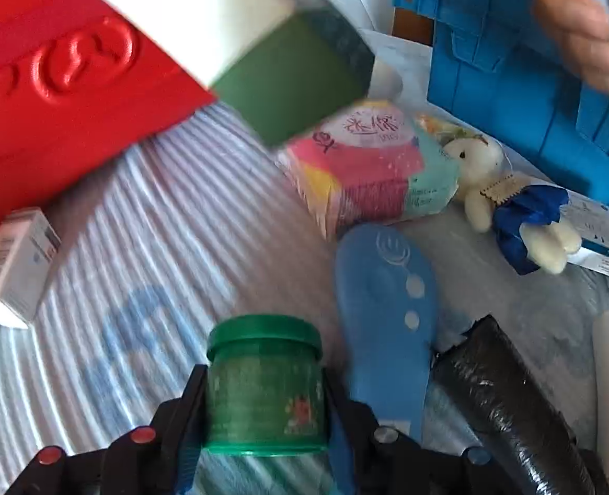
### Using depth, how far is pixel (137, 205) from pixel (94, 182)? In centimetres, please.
About 5.1cm.

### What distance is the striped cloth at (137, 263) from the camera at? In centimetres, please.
Approximately 15.1cm.

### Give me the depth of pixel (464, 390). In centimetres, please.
About 10.1cm from the camera.

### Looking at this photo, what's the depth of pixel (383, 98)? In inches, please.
Close to 9.0in.

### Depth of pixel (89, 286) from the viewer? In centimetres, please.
Close to 14.0cm.

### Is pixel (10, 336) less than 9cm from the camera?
no

